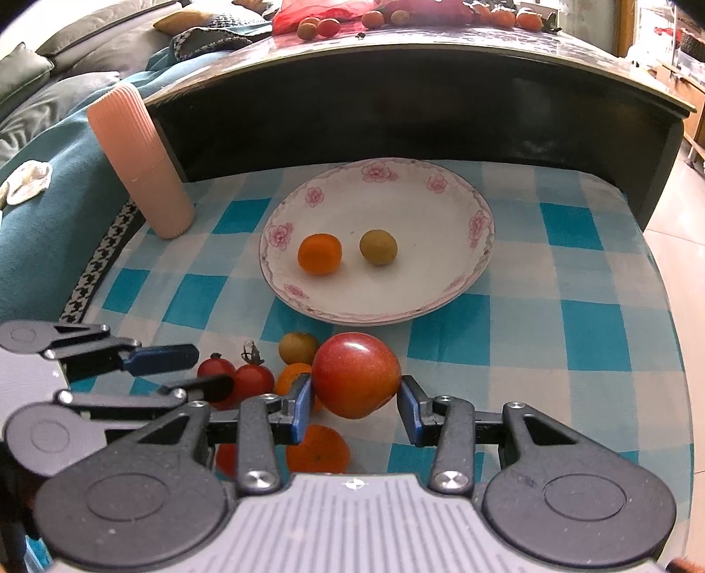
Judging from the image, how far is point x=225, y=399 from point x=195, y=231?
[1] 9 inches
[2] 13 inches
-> 1
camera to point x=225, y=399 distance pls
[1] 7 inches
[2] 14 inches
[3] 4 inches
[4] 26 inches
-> 1
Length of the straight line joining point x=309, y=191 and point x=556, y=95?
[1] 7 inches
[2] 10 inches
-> 2
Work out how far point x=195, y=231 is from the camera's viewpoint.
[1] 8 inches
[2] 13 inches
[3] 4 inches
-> 2
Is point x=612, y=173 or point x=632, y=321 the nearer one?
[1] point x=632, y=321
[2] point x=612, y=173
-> 1
